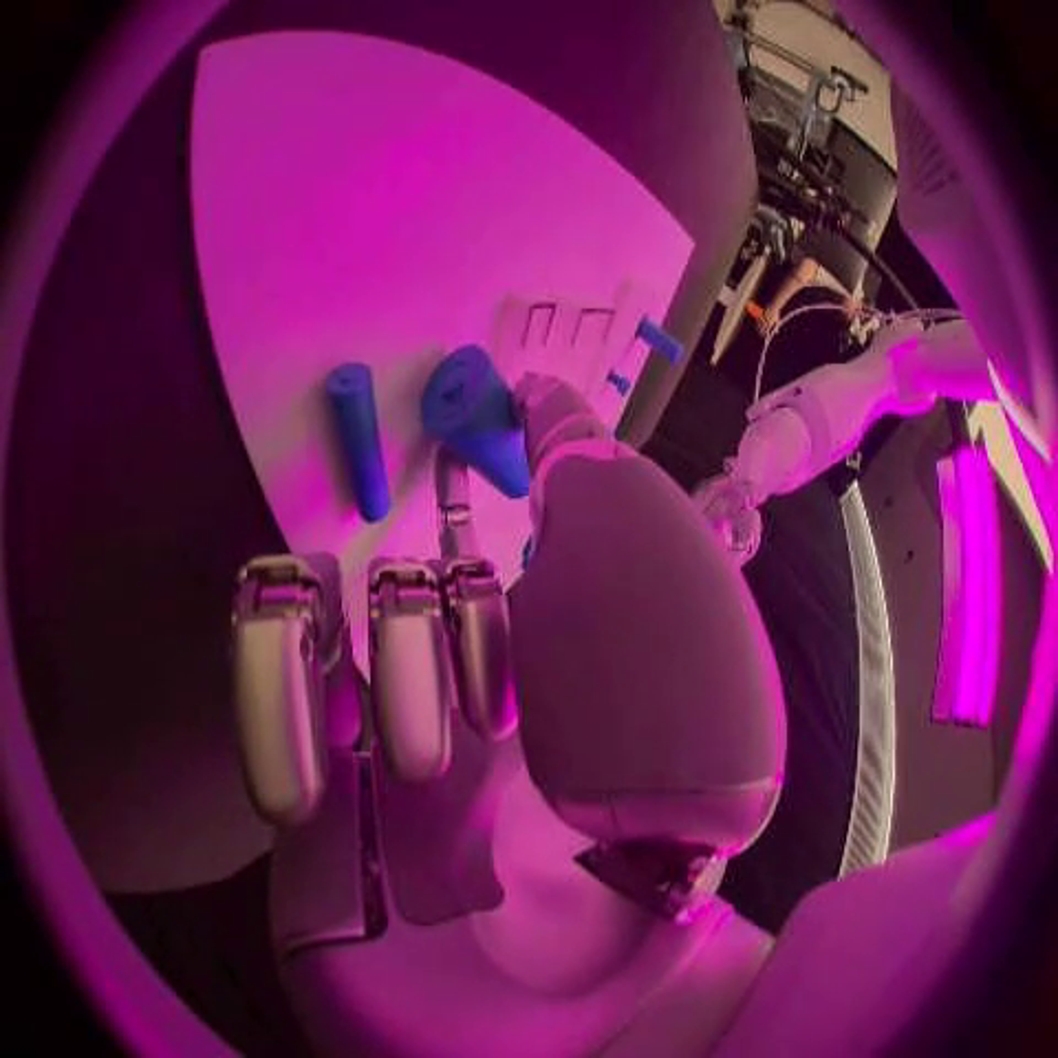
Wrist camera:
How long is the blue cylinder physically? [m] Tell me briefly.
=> In the real world, the longest dimension of the blue cylinder is about 0.050 m.
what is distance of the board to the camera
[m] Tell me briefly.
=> Along the camera's viewing axis, the board is 0.062 m out.
